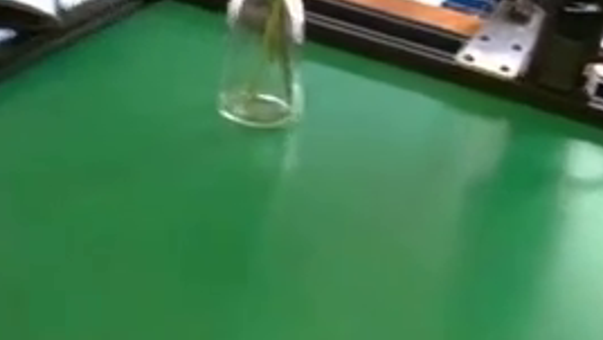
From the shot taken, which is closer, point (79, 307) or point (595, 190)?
point (79, 307)

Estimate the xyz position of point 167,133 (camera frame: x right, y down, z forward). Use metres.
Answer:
(-0.087, -0.022, 0.506)

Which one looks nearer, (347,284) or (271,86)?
(347,284)

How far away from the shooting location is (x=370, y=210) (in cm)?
45.7

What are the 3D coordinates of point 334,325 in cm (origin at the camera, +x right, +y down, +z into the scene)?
(1.7, 7.9, 36.8)

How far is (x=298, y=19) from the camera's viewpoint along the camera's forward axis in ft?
1.681

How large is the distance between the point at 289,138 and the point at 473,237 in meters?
0.151

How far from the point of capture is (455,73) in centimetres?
62.0

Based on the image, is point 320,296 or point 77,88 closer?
point 320,296

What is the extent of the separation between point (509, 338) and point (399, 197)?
0.133 metres

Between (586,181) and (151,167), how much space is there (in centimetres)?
30.2

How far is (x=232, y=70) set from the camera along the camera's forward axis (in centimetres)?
52.3

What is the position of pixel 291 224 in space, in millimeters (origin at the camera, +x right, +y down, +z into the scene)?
(-5, 33, 436)

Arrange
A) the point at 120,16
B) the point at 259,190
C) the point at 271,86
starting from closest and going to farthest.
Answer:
the point at 259,190
the point at 271,86
the point at 120,16

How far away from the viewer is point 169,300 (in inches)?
14.65

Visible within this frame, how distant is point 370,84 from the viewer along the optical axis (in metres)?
0.605

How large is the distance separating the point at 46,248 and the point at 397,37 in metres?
0.398

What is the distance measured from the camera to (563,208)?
0.481m

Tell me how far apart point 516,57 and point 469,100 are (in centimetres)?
7.1

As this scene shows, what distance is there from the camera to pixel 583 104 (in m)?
0.586

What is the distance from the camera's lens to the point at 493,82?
2.000 ft

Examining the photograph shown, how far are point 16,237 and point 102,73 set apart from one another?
19.5cm

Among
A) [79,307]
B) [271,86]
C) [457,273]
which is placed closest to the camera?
[79,307]
